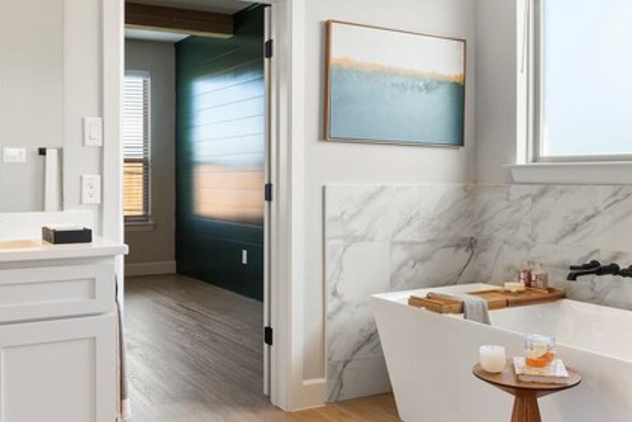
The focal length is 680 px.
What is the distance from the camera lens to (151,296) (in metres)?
6.34

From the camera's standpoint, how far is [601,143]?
3455 mm

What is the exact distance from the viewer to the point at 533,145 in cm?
380

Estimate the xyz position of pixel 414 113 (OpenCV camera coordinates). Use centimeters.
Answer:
(55, -54, 379)

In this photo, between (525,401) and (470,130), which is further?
(470,130)

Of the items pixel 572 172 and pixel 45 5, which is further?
pixel 572 172

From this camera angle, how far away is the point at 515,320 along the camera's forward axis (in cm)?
334

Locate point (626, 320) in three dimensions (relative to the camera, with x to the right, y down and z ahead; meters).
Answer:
(1.37, 0.48, 3.12)

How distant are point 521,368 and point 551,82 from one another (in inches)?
75.1

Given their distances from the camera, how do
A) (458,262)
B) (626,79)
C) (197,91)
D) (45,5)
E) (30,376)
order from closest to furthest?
(30,376), (45,5), (626,79), (458,262), (197,91)

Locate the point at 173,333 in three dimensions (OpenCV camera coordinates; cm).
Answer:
(-103, 89, 489)

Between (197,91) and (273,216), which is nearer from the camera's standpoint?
(273,216)

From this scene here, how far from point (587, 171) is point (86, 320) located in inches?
96.3

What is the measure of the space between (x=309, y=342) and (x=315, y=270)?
0.37 meters

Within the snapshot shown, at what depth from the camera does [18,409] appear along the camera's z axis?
7.49 feet

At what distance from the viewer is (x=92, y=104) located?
9.34 feet

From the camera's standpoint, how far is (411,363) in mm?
3138

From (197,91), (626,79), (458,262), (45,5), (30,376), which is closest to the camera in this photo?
(30,376)

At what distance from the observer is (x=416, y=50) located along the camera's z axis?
3777mm

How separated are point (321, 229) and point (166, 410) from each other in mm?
1178

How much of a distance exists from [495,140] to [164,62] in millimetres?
4783

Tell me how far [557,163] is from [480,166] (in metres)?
0.56

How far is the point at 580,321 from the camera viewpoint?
3313mm
